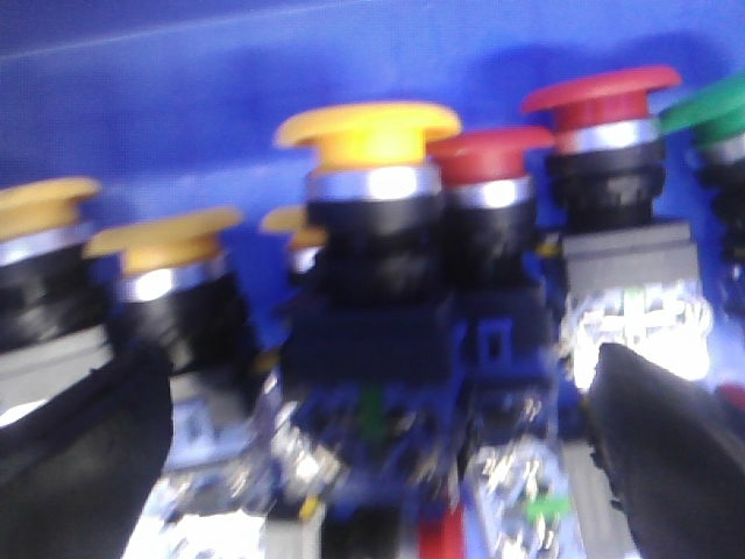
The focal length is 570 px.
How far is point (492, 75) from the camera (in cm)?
16.9
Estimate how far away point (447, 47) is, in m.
0.168
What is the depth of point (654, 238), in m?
0.143
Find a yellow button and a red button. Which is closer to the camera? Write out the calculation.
Yellow button: at (363, 134), depth ≈ 11.0 cm
Red button: at (607, 98), depth ≈ 13.7 cm
Comparison: 11.0 < 13.7
Closer: yellow button
